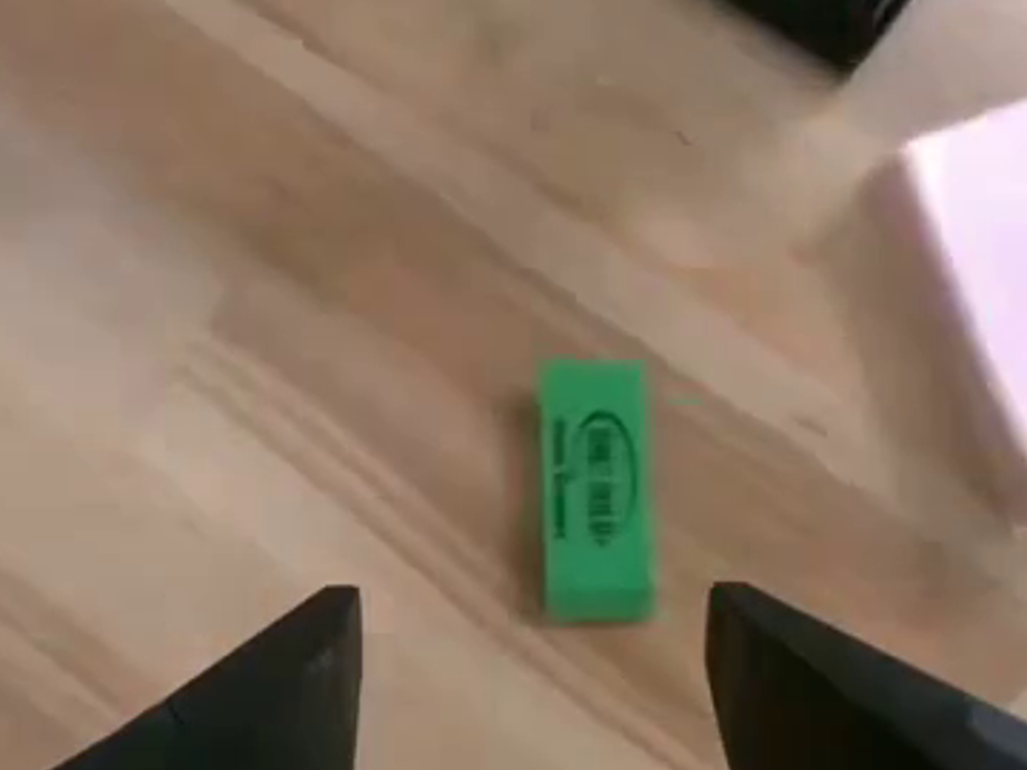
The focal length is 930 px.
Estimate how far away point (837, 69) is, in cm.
17.6
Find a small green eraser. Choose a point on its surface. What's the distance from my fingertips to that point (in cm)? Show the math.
Where the fingertips would meet: pixel (547, 619), depth ≈ 10.9 cm
Small green eraser: pixel (597, 491), depth ≈ 17.0 cm
Ahead = object depth − fingertip depth = 17.0 − 10.9 = 6.1 cm
Right of the fingertips ≈ 1.5 cm
Down from the fingertips ≈ -1.3 cm
Distance = √(ahead² + right² + down²) = √(6.1² + 1.5² + (-1.3)²) = 6.4 cm
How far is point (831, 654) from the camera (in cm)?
8.4
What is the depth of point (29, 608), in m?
0.183
